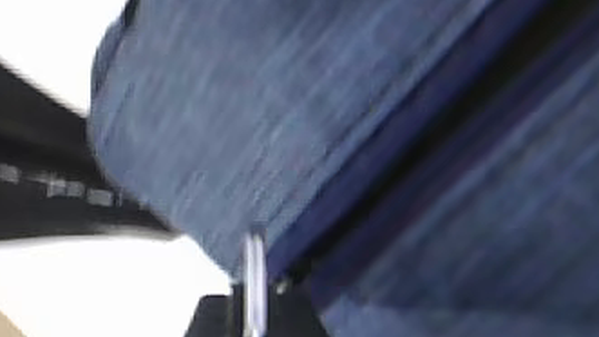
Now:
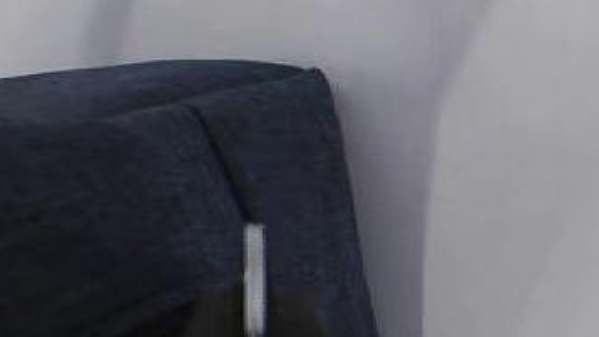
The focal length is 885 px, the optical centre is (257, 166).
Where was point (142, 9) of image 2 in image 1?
out of view
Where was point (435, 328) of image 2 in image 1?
out of view
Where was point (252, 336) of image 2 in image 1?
on the gripper
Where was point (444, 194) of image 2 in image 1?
out of view
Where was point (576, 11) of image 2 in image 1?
out of view
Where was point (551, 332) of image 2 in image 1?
out of view
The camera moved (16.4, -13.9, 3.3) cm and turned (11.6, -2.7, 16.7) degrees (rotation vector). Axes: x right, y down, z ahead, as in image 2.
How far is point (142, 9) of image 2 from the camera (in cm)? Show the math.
Same point in image 1: out of view, so can't triangulate
Depth ≈ 32.0 cm
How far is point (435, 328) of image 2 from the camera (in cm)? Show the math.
Same point in image 1: out of view, so can't triangulate
Depth ≈ 25.5 cm
